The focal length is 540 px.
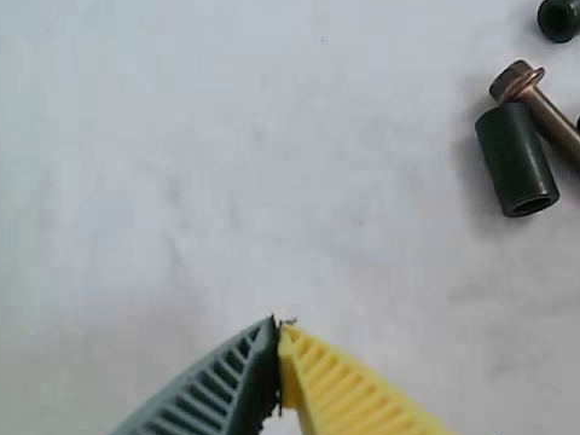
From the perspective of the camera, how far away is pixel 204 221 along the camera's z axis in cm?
18.0

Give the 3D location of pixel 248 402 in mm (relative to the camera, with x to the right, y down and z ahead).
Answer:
(-8, 34, 100)

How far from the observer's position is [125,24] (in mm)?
213

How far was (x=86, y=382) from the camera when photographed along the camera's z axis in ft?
0.53

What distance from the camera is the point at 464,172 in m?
0.19

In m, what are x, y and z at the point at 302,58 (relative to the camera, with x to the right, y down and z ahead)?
(0.005, -0.059, 0.206)

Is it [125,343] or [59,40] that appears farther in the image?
[59,40]

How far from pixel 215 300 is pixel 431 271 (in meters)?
0.07

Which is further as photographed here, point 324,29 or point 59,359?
point 324,29

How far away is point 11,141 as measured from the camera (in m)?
0.19

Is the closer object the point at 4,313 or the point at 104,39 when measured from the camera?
the point at 4,313

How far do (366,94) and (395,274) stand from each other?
0.07m

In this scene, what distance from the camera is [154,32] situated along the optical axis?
0.695 feet

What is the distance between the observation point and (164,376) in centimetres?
16.1

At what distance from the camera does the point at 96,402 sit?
158 millimetres

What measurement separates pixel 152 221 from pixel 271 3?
0.328 feet

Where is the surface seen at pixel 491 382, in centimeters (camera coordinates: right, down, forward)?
(5.9, 4.9, 15.8)

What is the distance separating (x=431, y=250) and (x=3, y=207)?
14.1 centimetres

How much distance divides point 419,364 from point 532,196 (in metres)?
0.06

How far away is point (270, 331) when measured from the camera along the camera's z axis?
126 mm

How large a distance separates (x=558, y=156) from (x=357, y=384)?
0.418ft
